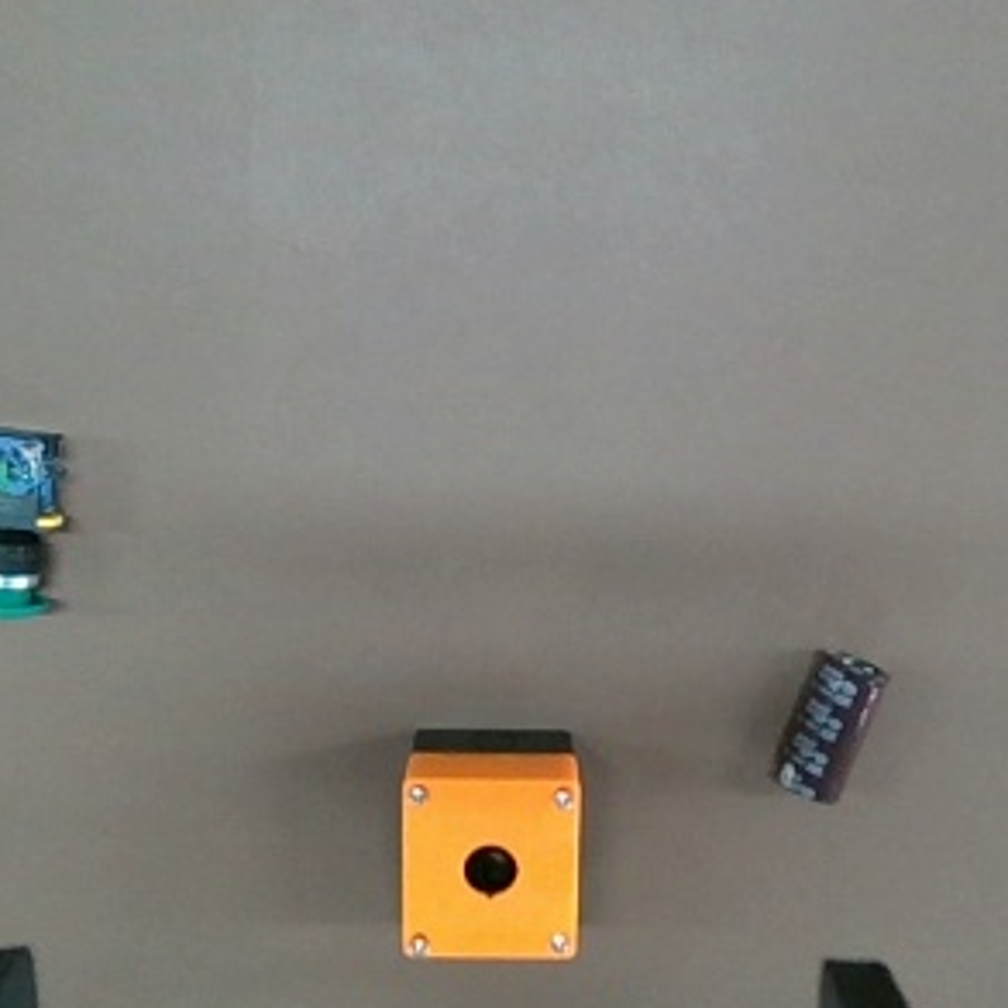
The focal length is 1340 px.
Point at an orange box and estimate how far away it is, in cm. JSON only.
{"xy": [493, 796], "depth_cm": 54.0}
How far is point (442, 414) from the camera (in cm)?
57.3
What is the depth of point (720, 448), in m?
0.576
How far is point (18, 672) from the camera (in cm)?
59.0
